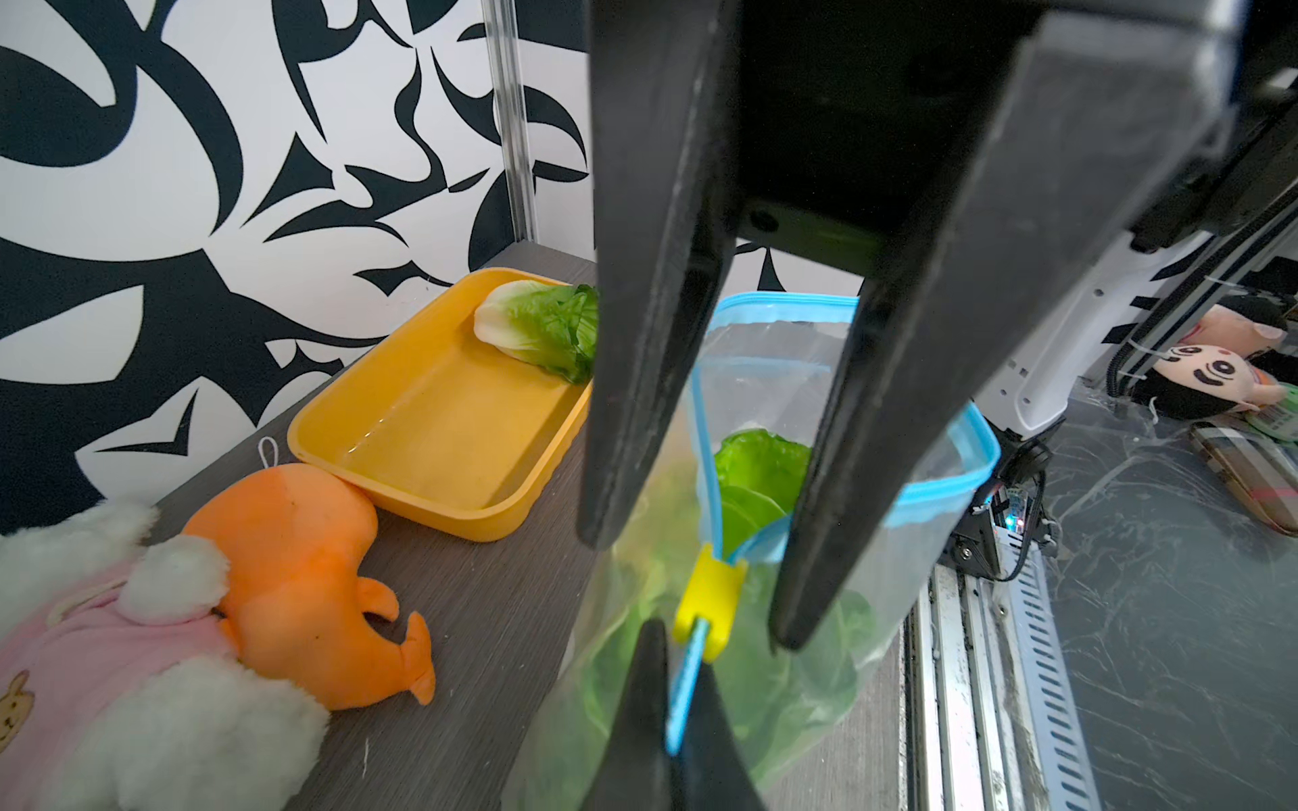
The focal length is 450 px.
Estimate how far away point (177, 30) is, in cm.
38.2
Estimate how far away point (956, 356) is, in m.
0.05
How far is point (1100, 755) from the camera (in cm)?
36.3
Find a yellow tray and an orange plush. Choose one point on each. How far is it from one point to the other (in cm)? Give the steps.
Yellow tray: at (443, 424), depth ≈ 53.0 cm
Orange plush: at (291, 522), depth ≈ 33.9 cm
Difference across the image ≈ 6.0 cm
Depth difference = 53.0 - 33.9 = 19.1 cm
Distance = √(difference across the image² + depth difference²) = √(6.0² + 19.1²) = 20.0 cm
